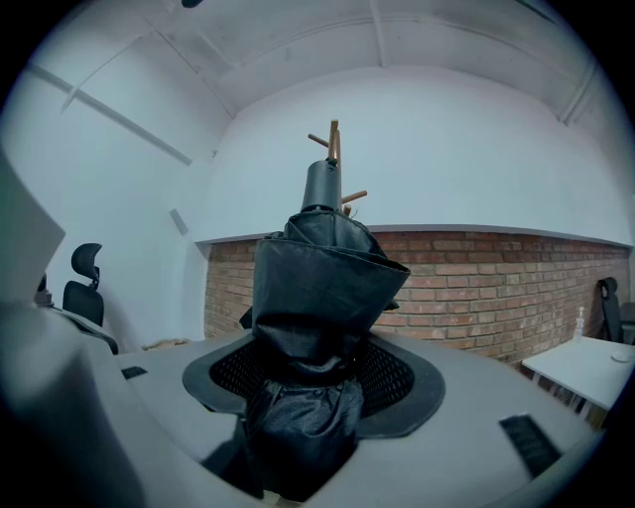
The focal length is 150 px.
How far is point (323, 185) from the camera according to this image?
120 millimetres

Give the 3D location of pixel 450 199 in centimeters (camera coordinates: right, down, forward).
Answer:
(57.3, -22.9, 49.5)

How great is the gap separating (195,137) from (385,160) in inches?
65.60

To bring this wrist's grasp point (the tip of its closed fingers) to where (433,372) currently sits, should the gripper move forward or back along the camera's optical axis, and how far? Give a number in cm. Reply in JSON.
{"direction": "back", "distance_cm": 6.2}

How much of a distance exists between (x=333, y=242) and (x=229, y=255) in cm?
114.5

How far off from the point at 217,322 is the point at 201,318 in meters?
0.208

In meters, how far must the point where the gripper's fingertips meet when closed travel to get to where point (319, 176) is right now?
0.122

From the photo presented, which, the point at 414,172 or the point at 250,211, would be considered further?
the point at 250,211

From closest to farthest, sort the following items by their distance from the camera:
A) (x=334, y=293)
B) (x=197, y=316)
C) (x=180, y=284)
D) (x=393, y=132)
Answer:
(x=334, y=293), (x=393, y=132), (x=180, y=284), (x=197, y=316)

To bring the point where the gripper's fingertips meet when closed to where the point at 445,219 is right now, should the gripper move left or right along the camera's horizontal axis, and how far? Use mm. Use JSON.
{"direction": "right", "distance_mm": 530}

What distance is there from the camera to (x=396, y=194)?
1.901 feet

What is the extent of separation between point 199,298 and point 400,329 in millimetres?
1400

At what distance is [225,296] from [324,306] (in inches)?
45.14

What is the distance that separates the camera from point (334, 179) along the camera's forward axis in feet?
0.411

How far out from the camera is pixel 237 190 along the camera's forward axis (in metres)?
0.922

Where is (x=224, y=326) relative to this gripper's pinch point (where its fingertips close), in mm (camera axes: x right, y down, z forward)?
(-659, 479, 813)

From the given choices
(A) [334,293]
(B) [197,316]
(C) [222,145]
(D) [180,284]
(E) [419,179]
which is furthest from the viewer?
(C) [222,145]

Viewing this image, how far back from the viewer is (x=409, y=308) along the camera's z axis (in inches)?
23.20

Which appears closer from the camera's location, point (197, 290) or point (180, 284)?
point (180, 284)

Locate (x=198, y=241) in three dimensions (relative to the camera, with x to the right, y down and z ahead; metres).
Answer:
(-0.912, -0.091, 0.982)

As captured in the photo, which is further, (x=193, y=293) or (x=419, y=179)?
(x=193, y=293)

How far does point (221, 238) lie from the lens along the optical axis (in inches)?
35.07

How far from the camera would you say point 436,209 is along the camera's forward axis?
51.2cm

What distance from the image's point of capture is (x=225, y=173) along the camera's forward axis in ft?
3.399

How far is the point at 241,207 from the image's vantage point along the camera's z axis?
86.8 cm

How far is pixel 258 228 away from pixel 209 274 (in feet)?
2.307

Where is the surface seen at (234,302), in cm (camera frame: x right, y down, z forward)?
(-56.4, 33.5, 92.6)
